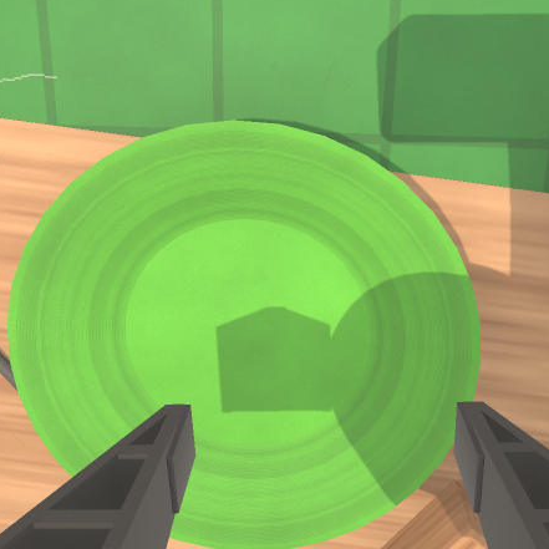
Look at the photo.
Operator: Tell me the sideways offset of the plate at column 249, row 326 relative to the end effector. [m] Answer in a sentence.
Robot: The TCP must translate sideways to align with the plate at column 249, row 326, by 0.03 m to the left.
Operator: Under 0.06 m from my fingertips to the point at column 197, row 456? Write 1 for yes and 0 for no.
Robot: 0
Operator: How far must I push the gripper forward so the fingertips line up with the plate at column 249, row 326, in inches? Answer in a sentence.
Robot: The approach-axis offset between the TCP and the plate at column 249, row 326 is 3 in.
